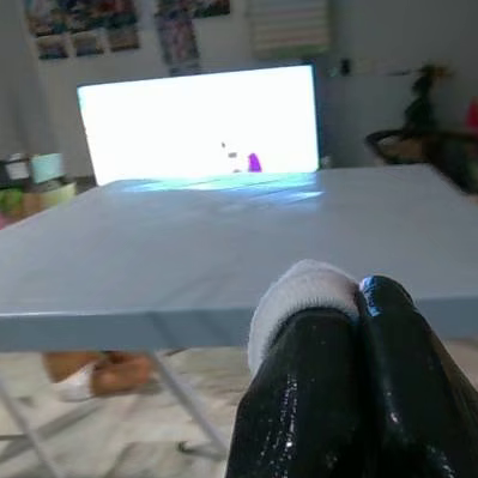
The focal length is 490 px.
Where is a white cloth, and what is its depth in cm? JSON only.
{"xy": [297, 295], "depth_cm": 8.7}
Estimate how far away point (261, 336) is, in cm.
8.5
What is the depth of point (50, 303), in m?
0.496
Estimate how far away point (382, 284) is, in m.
0.086
